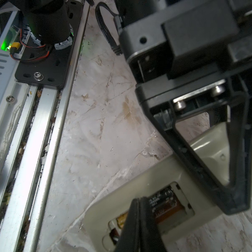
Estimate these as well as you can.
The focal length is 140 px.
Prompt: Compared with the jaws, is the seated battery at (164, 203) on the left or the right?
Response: Right.

